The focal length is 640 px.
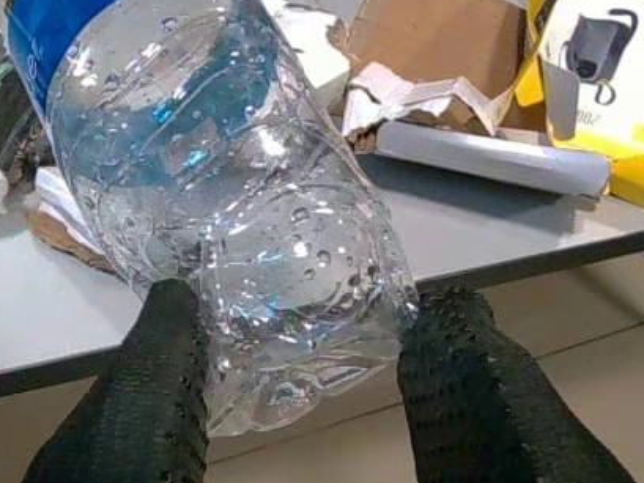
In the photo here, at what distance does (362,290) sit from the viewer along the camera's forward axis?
0.098 m

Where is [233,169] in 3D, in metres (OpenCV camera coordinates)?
(-0.015, -0.012, 0.104)

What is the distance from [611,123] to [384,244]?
0.835 ft

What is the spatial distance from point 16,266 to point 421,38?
0.269 metres

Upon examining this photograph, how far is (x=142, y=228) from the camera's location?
107 mm

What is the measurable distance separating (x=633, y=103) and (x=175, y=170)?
11.31 inches

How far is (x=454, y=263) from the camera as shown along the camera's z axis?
281 millimetres

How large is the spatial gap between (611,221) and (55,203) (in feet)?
0.834

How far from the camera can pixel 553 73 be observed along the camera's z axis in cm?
28.7

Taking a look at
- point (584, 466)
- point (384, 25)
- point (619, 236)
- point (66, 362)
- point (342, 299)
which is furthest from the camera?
point (384, 25)

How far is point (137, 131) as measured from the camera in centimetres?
10.7

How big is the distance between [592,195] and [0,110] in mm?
257

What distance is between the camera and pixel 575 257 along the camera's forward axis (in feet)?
0.994

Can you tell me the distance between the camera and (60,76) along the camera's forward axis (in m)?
0.112

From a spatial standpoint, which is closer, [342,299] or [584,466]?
[584,466]

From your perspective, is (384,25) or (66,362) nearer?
(66,362)

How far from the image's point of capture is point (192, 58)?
0.108 metres

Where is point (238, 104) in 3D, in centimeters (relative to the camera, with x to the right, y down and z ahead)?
(-1.4, -2.3, 10.8)

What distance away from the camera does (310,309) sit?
96mm

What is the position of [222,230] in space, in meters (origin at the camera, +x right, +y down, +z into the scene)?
(-0.016, -0.002, 0.101)

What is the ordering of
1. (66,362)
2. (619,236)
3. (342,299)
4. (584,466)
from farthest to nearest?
(619,236), (66,362), (342,299), (584,466)

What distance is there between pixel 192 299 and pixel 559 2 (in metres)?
0.298

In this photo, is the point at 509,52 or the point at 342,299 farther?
the point at 509,52
